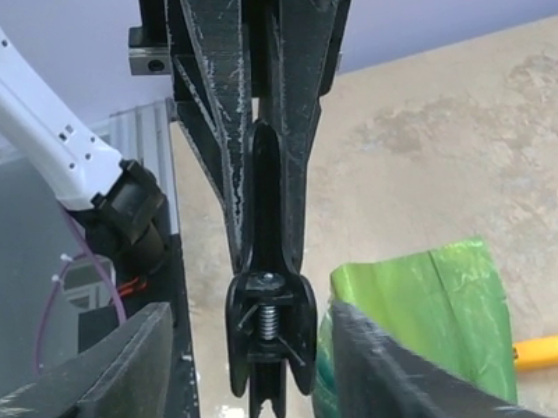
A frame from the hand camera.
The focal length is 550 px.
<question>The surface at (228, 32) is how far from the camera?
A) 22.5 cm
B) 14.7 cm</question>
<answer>B) 14.7 cm</answer>
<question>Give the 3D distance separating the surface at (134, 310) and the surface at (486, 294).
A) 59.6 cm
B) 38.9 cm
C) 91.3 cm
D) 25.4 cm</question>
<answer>B) 38.9 cm</answer>
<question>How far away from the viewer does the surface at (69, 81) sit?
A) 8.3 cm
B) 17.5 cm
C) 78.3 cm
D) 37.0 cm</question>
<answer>C) 78.3 cm</answer>
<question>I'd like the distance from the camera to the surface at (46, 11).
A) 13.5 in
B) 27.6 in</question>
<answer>B) 27.6 in</answer>
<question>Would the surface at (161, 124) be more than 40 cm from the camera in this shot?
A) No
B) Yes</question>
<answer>B) Yes</answer>
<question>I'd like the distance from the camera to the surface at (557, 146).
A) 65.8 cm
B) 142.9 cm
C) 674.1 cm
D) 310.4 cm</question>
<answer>A) 65.8 cm</answer>
